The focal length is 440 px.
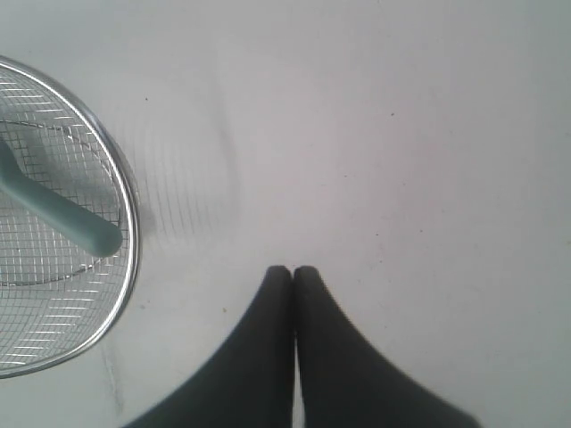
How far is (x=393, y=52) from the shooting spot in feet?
0.835

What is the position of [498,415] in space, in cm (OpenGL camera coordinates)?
(13.5, -14.0, -28.0)

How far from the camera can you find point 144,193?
0.999 ft

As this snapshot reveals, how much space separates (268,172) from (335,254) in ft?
0.225

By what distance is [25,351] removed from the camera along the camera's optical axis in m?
0.345

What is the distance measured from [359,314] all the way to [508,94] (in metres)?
0.160

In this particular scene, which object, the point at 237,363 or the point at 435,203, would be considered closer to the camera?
the point at 237,363

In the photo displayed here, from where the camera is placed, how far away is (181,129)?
0.289 meters

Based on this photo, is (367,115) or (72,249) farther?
(72,249)

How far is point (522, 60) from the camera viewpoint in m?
0.243

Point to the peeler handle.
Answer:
(62, 217)

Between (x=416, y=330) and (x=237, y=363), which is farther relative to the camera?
(x=416, y=330)

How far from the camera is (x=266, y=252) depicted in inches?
11.60

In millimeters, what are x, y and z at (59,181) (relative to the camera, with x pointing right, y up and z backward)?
(-160, 10, -315)

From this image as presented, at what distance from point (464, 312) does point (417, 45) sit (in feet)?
0.534

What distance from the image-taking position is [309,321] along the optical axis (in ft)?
0.287

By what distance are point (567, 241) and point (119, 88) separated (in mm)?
290

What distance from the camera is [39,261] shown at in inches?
13.05
